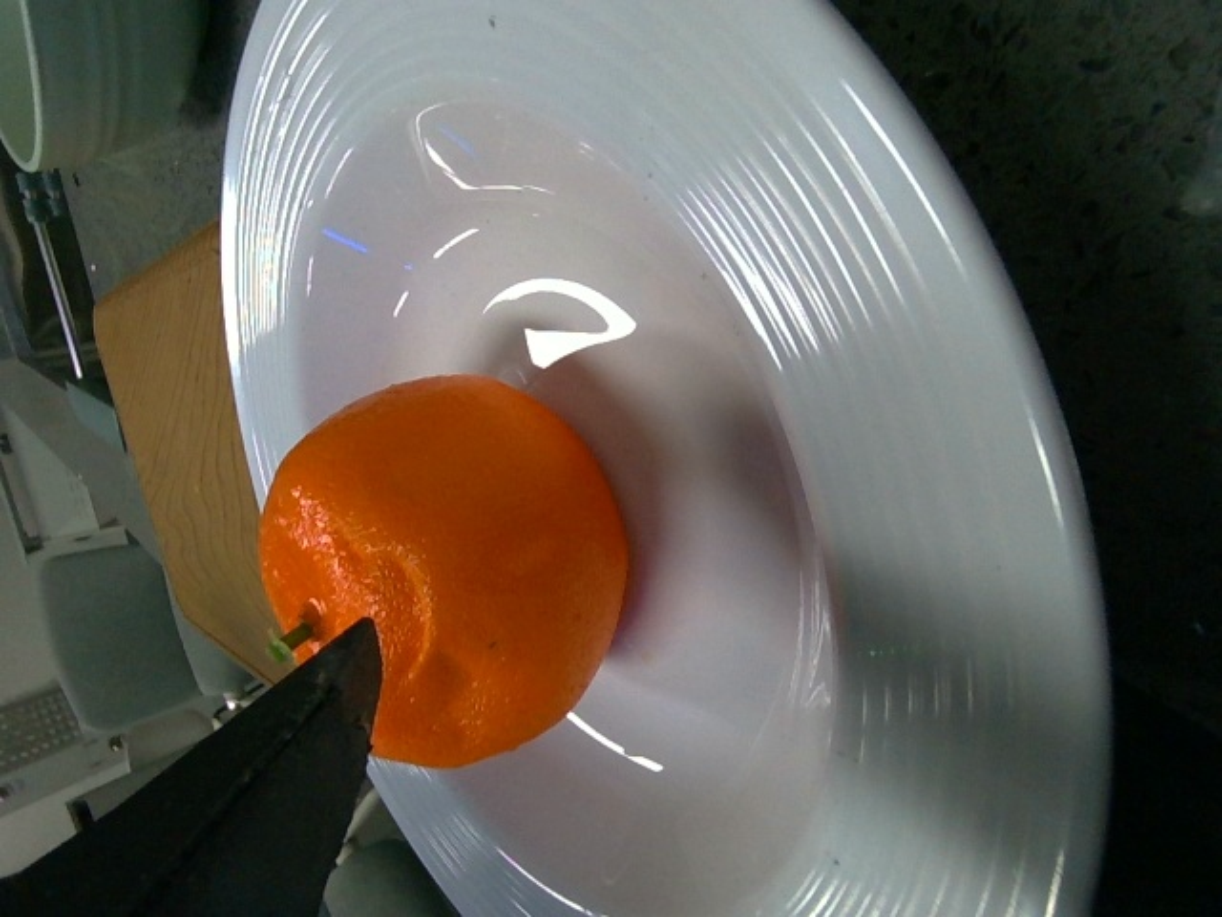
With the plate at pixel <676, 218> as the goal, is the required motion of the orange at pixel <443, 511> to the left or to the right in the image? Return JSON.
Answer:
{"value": "right"}
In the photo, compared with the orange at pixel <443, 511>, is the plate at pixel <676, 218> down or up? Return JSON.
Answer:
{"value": "up"}
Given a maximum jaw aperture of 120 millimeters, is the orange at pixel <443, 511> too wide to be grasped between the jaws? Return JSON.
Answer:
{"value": false}
